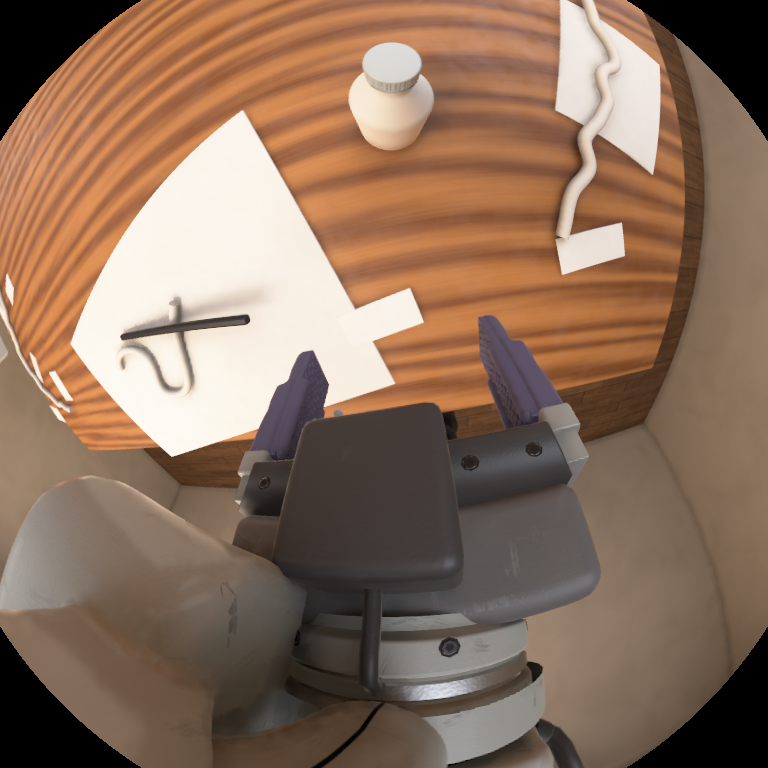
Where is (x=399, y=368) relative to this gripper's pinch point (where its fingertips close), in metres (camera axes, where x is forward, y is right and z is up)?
(0.229, 0.014, 0.004)

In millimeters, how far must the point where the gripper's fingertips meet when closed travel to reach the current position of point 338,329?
206

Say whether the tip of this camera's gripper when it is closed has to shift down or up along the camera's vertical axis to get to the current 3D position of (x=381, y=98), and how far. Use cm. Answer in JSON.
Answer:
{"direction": "up", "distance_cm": 15.4}

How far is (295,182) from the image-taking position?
0.749 ft

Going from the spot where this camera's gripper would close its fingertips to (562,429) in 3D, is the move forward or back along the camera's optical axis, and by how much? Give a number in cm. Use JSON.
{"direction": "back", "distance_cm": 8.3}

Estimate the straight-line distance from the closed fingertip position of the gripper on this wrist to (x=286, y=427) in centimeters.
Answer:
7.8

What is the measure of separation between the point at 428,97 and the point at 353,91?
0.050 m

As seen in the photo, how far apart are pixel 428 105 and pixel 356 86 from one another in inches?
1.97

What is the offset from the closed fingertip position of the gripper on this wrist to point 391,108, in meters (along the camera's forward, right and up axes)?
(-0.048, -0.003, 0.154)

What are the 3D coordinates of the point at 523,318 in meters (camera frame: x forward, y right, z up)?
(0.329, 0.188, 0.088)

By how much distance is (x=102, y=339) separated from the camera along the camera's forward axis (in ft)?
1.110

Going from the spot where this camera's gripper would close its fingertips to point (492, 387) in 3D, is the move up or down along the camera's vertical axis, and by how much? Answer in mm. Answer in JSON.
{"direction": "down", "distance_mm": 20}

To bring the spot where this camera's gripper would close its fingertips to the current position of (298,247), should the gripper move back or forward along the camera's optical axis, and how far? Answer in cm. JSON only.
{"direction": "forward", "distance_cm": 11.8}

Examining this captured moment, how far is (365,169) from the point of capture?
0.730ft

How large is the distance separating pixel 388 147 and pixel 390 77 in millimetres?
138

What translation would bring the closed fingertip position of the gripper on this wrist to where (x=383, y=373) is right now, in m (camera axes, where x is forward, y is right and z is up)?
(0.232, -0.009, -0.003)

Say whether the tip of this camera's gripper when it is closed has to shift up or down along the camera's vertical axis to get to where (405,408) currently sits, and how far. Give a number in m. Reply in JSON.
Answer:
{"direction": "down", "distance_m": 0.023}

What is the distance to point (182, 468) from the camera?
210.2 centimetres

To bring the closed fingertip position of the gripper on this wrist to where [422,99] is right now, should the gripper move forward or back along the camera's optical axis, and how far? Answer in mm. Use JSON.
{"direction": "back", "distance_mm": 50}

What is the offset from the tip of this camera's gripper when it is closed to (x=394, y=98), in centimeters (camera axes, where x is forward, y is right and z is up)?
(-5.8, -0.2, 15.2)
